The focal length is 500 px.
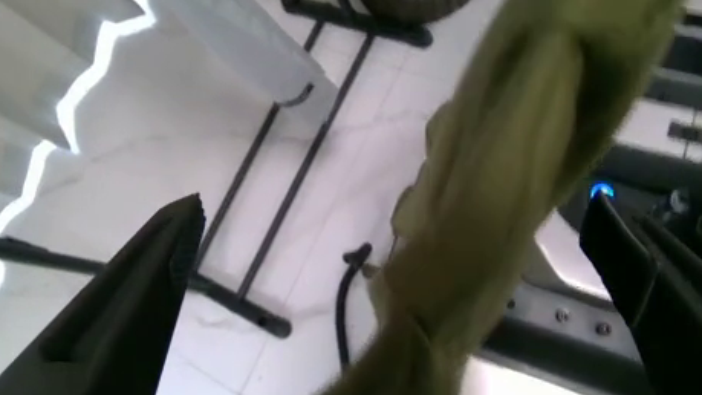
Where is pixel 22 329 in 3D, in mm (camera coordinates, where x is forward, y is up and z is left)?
(1245, -338, 839)

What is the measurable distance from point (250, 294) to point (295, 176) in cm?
28.9

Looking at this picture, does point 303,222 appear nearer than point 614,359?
No

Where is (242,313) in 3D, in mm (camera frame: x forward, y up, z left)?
(1069, -251, 235)

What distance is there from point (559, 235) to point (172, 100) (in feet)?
3.968

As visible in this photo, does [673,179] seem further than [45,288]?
No

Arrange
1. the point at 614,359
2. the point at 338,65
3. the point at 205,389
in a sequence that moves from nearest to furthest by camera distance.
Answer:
the point at 614,359, the point at 205,389, the point at 338,65

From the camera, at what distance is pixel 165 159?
128.5 cm

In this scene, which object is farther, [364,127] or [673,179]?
[364,127]

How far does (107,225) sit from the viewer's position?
1275 mm

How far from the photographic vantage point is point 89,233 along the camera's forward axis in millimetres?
1285

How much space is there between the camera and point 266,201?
117.1 cm

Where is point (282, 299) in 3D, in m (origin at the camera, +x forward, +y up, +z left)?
(1.088, -0.225, 0.151)

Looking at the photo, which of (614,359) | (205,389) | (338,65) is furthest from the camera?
(338,65)

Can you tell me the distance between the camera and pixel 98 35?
140.9 centimetres

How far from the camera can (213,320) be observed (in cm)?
111.4

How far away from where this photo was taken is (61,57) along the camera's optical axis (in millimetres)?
1336

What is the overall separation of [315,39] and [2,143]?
2.802 ft

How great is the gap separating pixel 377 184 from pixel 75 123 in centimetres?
89.3

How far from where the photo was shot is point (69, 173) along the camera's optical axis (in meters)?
1.356

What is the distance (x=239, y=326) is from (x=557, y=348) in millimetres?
889

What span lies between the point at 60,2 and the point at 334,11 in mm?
702

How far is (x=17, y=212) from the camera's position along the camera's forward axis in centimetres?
135.7
